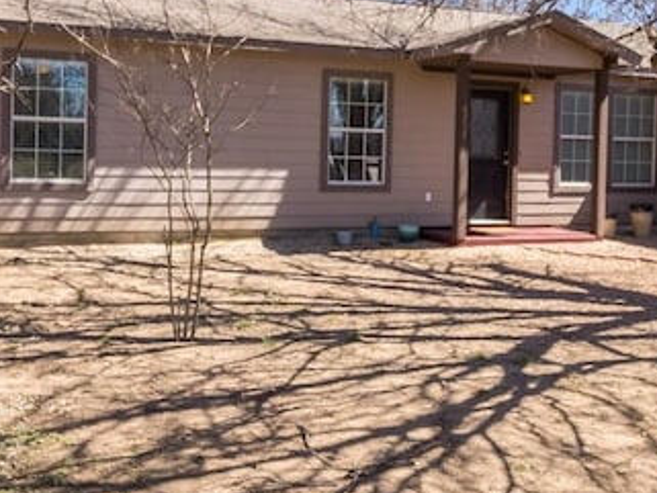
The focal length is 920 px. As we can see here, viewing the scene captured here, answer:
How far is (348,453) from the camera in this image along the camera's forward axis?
14.2 ft

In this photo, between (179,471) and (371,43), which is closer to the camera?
(179,471)

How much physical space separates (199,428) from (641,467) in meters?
2.10

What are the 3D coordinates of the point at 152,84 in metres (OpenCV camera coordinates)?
(-2.12, -1.95, 10.94)

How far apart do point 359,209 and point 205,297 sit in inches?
180

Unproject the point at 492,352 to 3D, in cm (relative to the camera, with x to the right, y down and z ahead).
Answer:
(112, 73, 637)

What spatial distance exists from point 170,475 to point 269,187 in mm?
8086

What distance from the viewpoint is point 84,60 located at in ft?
35.1

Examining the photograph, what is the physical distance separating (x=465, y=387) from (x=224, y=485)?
1992 millimetres

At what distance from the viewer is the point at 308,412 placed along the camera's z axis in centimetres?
493

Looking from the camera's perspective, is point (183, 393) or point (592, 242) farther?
point (592, 242)

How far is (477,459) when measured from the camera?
427 cm

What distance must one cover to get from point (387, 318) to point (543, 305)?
164cm

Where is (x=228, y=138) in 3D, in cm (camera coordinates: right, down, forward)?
(-126, -137, 1150)

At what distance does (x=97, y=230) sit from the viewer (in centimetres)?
1111

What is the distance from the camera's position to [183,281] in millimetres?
8949

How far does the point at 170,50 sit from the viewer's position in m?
10.7

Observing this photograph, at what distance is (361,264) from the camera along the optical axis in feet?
34.3

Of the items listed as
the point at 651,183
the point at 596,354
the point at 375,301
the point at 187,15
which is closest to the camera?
the point at 596,354

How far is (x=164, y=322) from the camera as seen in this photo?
23.5 feet

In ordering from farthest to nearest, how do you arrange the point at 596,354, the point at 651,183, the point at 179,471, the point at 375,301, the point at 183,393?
the point at 651,183 > the point at 375,301 > the point at 596,354 > the point at 183,393 > the point at 179,471

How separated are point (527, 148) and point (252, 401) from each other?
369 inches

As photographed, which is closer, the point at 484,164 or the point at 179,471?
the point at 179,471
